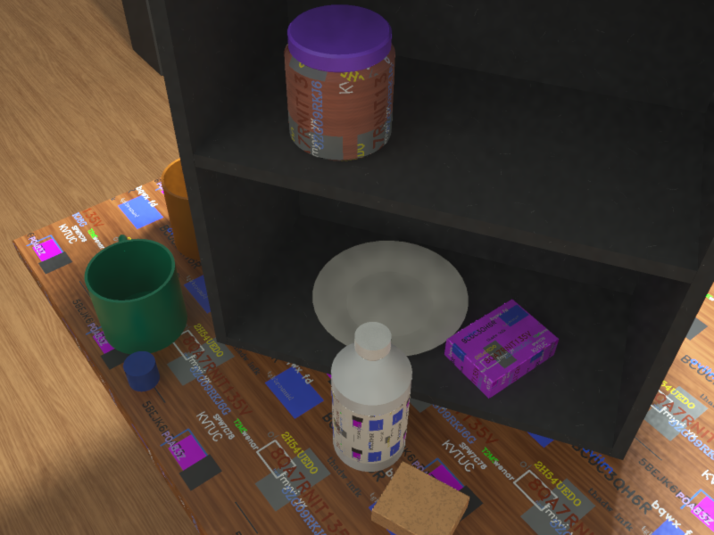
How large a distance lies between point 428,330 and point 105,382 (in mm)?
337

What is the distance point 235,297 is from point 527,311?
317 millimetres

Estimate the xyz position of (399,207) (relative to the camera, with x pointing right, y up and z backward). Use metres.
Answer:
(0.033, 0.047, -0.593)

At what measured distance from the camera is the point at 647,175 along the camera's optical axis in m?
0.615

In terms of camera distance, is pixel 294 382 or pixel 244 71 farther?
pixel 294 382

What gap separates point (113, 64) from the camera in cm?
267.4

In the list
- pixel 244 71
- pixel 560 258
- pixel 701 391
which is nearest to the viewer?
pixel 244 71

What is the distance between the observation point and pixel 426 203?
0.588 metres

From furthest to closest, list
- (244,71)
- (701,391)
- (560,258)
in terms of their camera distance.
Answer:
(560,258) > (701,391) > (244,71)

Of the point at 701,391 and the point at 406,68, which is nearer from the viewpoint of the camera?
the point at 406,68

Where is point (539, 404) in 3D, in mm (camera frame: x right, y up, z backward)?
(179, -135, -748)

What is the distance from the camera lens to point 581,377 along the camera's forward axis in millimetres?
770

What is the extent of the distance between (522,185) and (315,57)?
0.191m

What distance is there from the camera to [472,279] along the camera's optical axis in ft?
2.833

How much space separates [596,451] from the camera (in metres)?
0.726

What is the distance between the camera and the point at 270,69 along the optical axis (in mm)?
719

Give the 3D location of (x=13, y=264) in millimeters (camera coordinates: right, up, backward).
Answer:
(-899, 8, -1994)

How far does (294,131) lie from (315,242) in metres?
0.294

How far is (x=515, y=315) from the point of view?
791 millimetres

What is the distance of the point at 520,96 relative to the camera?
691 millimetres

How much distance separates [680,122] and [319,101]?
323 mm

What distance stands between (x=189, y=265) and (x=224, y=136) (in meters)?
0.284
